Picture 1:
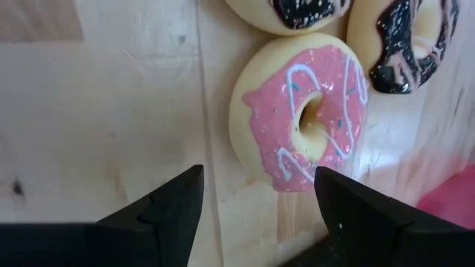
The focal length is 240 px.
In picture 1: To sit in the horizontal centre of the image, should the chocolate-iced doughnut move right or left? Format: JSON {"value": "left"}
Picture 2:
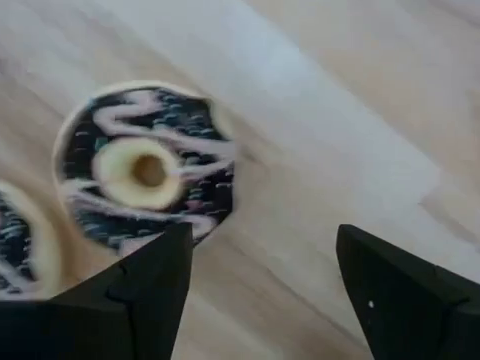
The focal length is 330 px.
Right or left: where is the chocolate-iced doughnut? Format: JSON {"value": "left"}
